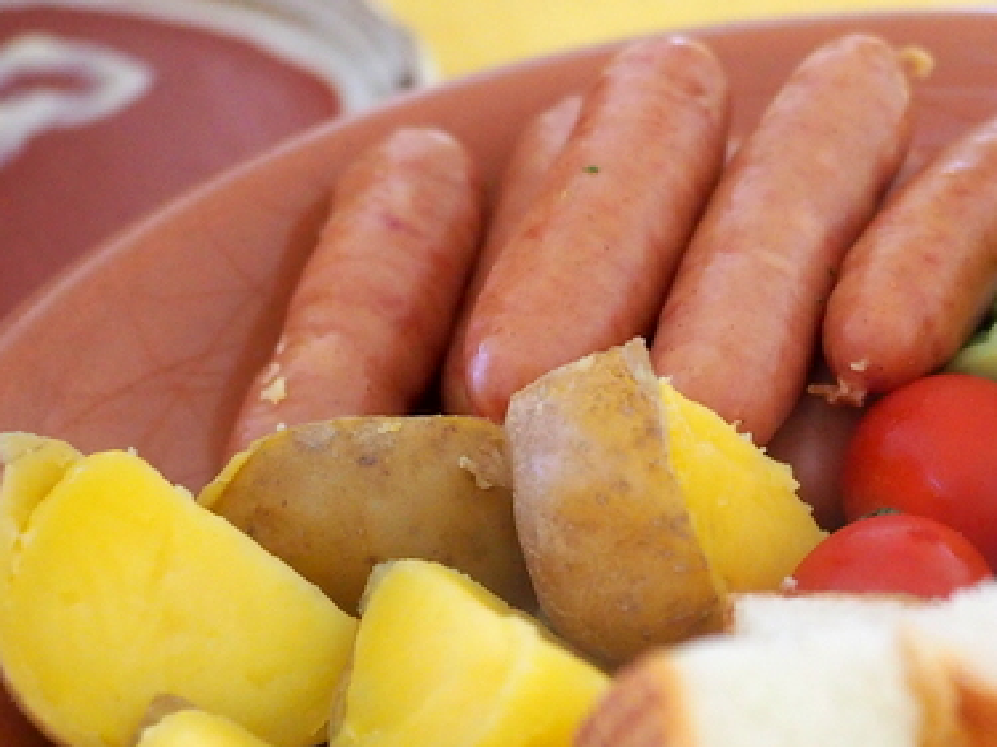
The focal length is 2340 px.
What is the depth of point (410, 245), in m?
0.344
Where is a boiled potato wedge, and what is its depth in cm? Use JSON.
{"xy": [144, 607], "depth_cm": 27.9}
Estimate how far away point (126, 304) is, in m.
0.343
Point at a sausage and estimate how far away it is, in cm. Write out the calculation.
Location: (785, 232)
Endpoints: (705, 402), (876, 41)
Size in pixels = sqrt((876 - 705)^2 + (402 - 41)^2) = 399 px
Actual size: about 5.6 cm
Distance = focal length * actual size / size in pixels = 2340 * 5.6 / 399 = 32.8 cm
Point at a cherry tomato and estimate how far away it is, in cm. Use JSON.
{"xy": [958, 463], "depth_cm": 31.4}
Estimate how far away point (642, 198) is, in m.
0.332
